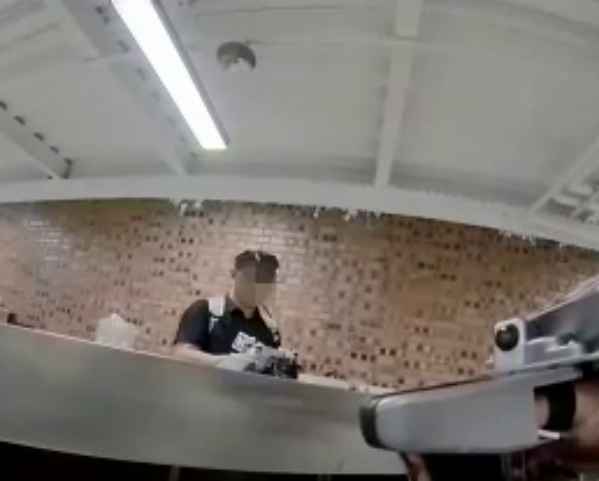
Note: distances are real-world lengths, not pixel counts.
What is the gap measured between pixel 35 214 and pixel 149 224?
1.20 m

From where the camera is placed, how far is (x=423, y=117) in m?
1.86

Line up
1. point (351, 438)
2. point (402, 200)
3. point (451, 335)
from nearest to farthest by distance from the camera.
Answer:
point (351, 438) < point (451, 335) < point (402, 200)

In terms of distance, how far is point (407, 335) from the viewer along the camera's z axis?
190.4 centimetres

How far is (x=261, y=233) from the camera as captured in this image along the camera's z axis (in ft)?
7.41

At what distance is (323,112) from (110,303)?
71.05 inches

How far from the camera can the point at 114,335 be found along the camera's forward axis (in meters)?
1.82

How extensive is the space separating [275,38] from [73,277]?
2.06 meters

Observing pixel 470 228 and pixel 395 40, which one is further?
pixel 470 228

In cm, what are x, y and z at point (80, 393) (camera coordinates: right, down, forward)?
(-13.3, 8.8, 17.2)

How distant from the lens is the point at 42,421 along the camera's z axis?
0.16 meters

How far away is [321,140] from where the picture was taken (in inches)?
85.73

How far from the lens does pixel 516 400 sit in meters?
0.14

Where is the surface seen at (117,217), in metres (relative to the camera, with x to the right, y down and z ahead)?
(-1.338, -0.226, 2.454)

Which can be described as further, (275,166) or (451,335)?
(275,166)

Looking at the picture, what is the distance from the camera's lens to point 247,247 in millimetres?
2229

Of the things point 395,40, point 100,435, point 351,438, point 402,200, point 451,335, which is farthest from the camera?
point 402,200

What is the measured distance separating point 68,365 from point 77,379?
1.0cm

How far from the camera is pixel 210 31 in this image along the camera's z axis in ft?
5.20

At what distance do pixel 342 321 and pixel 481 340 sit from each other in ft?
2.62

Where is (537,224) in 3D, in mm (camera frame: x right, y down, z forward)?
(1445, -163, 2043)

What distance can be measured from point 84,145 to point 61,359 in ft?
9.43

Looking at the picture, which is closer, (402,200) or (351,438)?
(351,438)
